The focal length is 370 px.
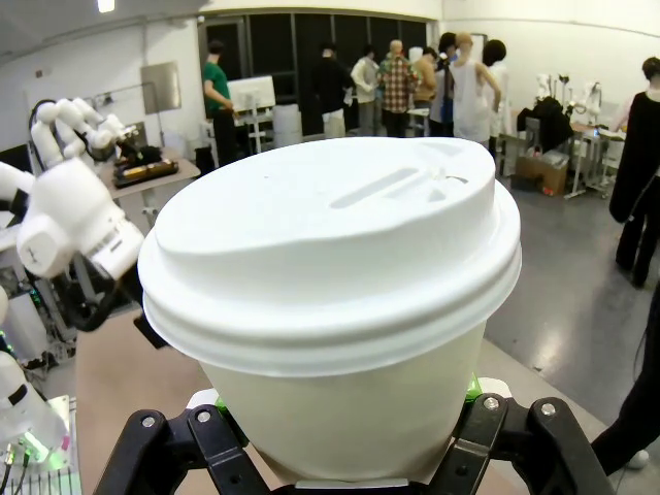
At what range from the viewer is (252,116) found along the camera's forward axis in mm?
5050

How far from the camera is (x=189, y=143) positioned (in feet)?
19.39

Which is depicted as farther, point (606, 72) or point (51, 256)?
point (606, 72)

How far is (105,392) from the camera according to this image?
63.1 centimetres

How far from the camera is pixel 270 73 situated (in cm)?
622.4

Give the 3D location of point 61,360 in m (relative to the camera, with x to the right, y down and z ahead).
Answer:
(-1.627, 0.634, 1.810)

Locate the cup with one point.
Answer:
(330, 309)

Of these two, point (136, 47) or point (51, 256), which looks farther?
point (136, 47)

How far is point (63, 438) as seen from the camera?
2.111ft

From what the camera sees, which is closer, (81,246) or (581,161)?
(81,246)

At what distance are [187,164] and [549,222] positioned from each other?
326.0cm

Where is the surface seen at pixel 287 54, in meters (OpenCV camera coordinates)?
(-0.777, -3.698, 6.198)

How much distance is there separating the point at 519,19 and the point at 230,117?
5298 millimetres

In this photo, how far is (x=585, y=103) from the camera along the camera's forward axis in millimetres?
3551

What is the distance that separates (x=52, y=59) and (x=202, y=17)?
2.65m

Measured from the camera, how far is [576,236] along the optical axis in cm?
300.5

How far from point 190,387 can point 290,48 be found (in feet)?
22.55

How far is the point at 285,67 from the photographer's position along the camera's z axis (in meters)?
6.29
